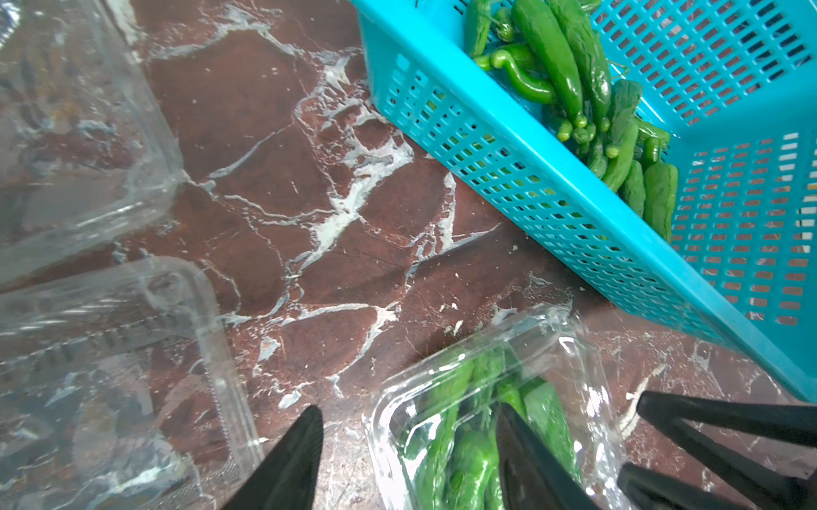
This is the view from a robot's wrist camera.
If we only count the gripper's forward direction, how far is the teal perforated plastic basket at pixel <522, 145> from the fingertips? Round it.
To be level with the teal perforated plastic basket at pixel <522, 145>, the gripper must still advance 0.07 metres.
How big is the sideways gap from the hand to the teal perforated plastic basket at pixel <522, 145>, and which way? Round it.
The left/right gap between the gripper fingers and the teal perforated plastic basket at pixel <522, 145> measures 0.05 metres to the right.
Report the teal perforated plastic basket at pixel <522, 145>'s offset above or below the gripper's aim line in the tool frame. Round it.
For the arm to point straight at the teal perforated plastic basket at pixel <522, 145>, its up/down shift in the gripper's own frame is 0.07 metres up.
